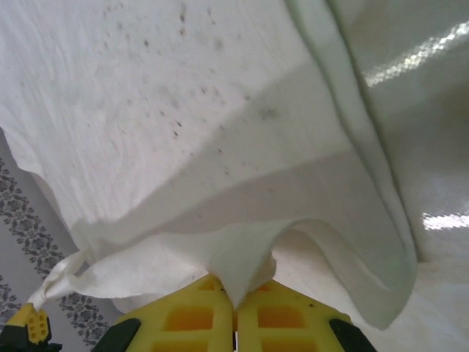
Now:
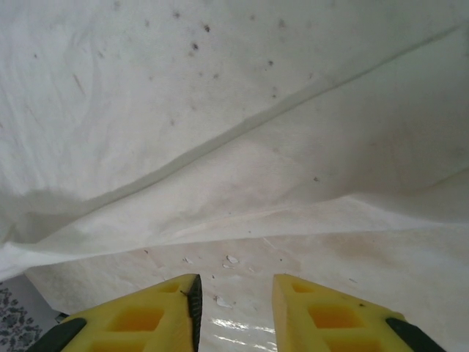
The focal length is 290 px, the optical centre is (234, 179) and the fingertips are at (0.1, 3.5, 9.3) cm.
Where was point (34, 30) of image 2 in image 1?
[86, 110]
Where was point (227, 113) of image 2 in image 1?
[203, 181]
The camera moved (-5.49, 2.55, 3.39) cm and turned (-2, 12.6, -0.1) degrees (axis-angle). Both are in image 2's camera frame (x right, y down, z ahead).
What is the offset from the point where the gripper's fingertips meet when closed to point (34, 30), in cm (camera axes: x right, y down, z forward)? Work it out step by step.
Same point in image 1: (86, 110)
Lens distortion: small
With the camera's turn undone = (86, 110) rotated by (2, -12.6, 0.1) degrees = (-8, 87)
Disparity in y = 87 - 30 = 57 px
Pixels from centre = 87 - 179 = -92 px
Depth = (focal length * move down - pixels from centre * move ahead) / disparity = (290 * 2.55 - (-92) * 3.39) / 57 = (739.5 - (-311.88)) / 57 = 1051.38 / 57 = 18.4 cm
Right of the camera ≈ -12.9 cm
Down from the camera ≈ -9.6 cm
From the fingertips = (right, down, depth) - fingertips = (-12.9, -9.6, 18.4) - (0.1, 3.5, 9.3) = (-13.0, -13.1, 9.1) cm
Between the fingers? no
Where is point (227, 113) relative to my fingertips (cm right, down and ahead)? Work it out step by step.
Same point in image 1: (203, 181)
Lens distortion: small
With the camera's turn undone = (203, 181) rotated by (2, -12.6, 0.1) degrees = (136, 171)
Disparity in x = 136 - 227 = -91 px
Pixels from centre = 136 - 234 = -98 px
Depth = (focal length * move right - pixels from centre * move ahead) / disparity = (290 * (-5.49) - (-98) * 3.39) / (-91) = (-1592.1 - (-332.22)) / (-91) = -1259.88 / (-91) = 13.8 cm
Right of the camera = (x - centre x) * depth / focal length = (227 - 234) * 13.8 / 290 = -0.3 cm
Down from the camera = (y - centre y) * depth / focal length = (113 - 179) * 13.8 / 290 = -3.1 cm
From the fingertips = (right, down, depth) - fingertips = (-0.3, -3.1, 13.8) - (0.1, 3.5, 9.3) = (-0.4, -6.6, 4.5) cm
Between the fingers? no
